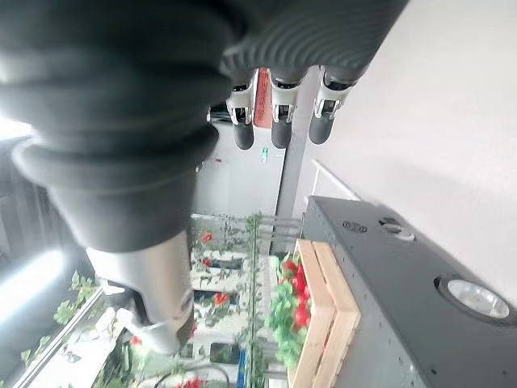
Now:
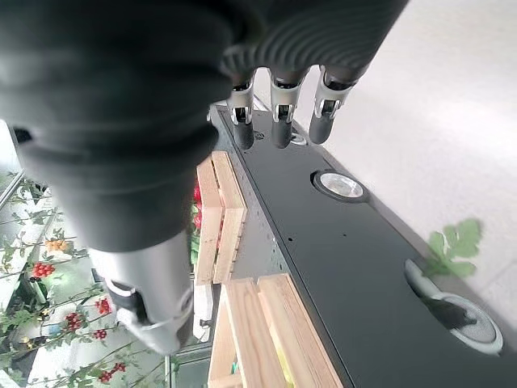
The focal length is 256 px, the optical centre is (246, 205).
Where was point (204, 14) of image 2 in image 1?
on the gripper
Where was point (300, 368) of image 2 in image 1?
out of view
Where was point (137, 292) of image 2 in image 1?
on the gripper
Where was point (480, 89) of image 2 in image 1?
out of view
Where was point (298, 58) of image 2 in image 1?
on the gripper
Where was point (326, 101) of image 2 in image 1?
on the gripper
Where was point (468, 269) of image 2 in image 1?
out of view
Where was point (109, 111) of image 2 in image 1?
on the gripper
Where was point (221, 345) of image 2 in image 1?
out of view
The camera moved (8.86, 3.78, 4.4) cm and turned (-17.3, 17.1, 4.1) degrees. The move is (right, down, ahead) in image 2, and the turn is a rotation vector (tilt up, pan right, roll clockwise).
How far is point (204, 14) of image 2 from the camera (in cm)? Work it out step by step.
Same point in image 1: it moves with the camera, so can't triangulate
Estimated depth ≈ 5.2 cm
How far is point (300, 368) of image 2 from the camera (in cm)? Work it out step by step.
Same point in image 1: out of view, so can't triangulate
Estimated depth ≈ 34.8 cm
